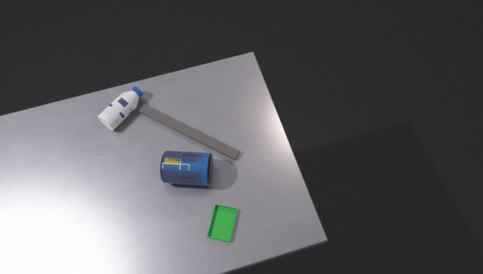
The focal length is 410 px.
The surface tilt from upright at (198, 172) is 54°.
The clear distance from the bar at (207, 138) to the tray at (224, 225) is 11.6 centimeters.
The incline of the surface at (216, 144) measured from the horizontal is 1°.
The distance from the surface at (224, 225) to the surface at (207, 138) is 21.4 centimeters.
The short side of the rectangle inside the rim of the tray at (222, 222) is 4.8 centimeters.
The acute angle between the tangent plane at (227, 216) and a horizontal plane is 0°.
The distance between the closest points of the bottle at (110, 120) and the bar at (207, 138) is 1.0 centimeters.
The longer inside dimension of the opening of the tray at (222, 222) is 7.2 centimeters.
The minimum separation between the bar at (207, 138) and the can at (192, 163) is 3.1 centimeters.
